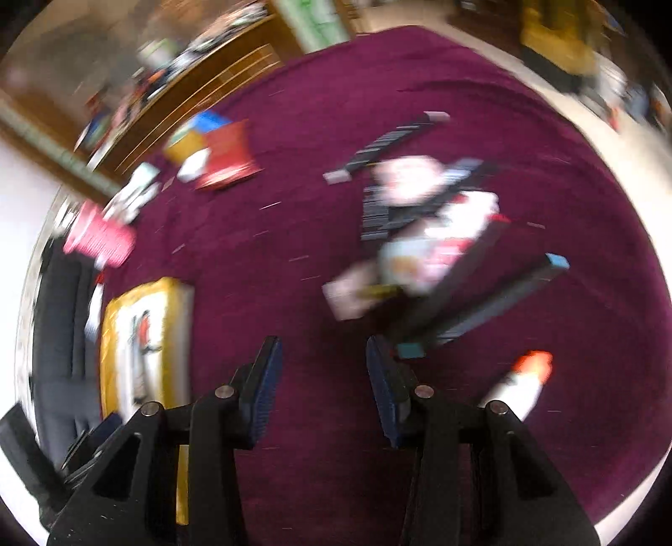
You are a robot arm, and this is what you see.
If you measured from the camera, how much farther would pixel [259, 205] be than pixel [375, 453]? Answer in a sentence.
Along the depth axis, pixel [259, 205] lies beyond pixel [375, 453] by 138mm.

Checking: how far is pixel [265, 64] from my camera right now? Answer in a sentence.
The z-distance from the camera to pixel [265, 64] is 806mm.

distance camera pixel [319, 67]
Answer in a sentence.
The camera sees pixel [319, 67] at a depth of 392mm.

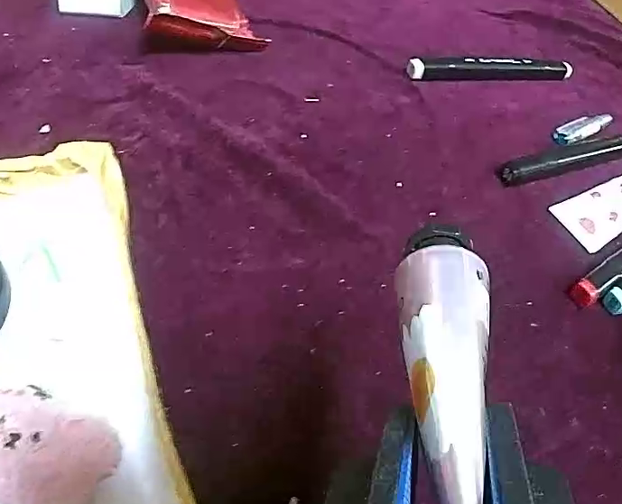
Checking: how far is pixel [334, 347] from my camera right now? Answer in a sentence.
The z-distance from the camera to pixel [334, 347] is 232mm.

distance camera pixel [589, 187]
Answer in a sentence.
The camera sees pixel [589, 187] at a depth of 320mm.

